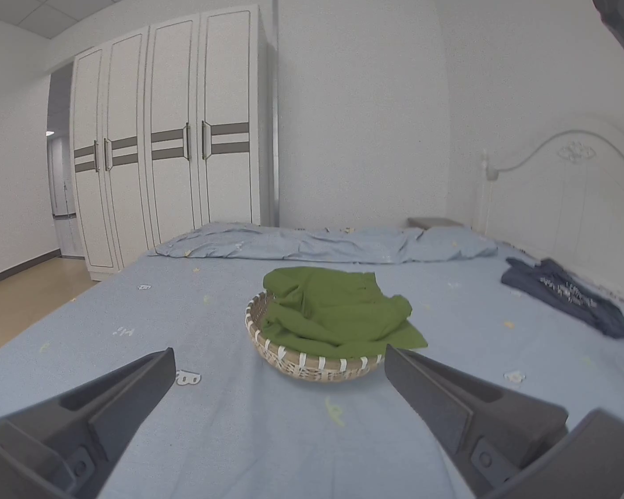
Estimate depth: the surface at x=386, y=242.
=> Depth: 39.4 in.
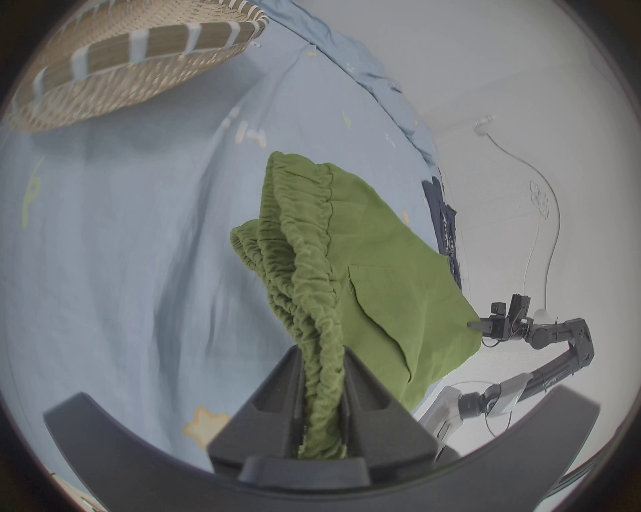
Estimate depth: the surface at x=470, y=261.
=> Depth: 29.9 in.
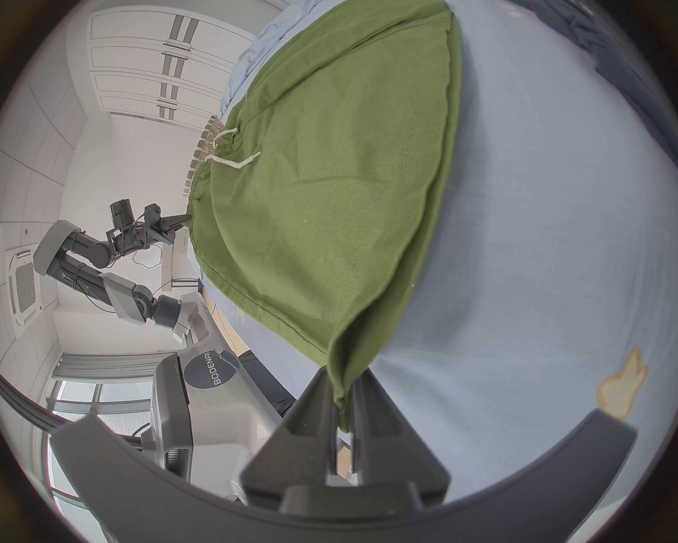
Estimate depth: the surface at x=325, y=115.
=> Depth: 4.7 in.
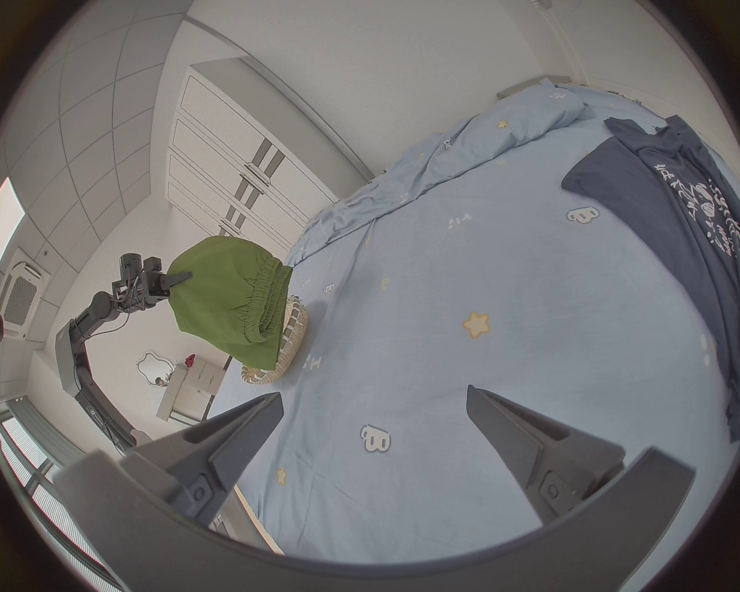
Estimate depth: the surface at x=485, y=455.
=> Depth: 5.7 in.
